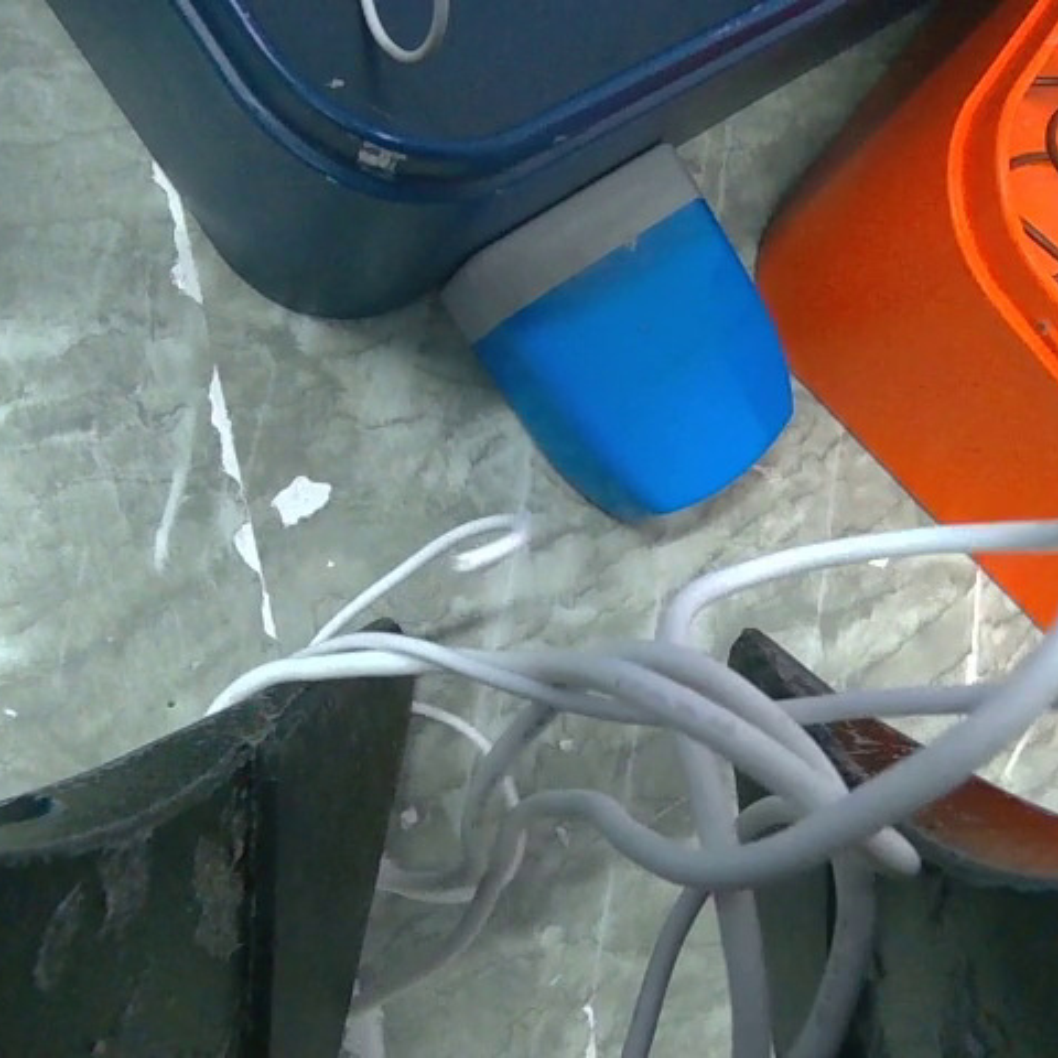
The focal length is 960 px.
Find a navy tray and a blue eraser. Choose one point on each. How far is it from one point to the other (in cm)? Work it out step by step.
Navy tray: at (358, 164), depth ≈ 10.1 cm
Blue eraser: at (605, 307), depth ≈ 14.7 cm
Offset across the image ≈ 2.7 cm
Depth offset = 14.7 − 10.1 = 4.6 cm
Total distance = √(offset across the image² + depth offset²) = √(2.7² + 4.6²) = 5.3 cm
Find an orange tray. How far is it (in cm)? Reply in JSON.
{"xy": [1019, 424], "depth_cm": 15.9}
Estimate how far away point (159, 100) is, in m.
0.122
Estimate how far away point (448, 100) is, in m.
0.146
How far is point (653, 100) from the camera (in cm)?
11.6
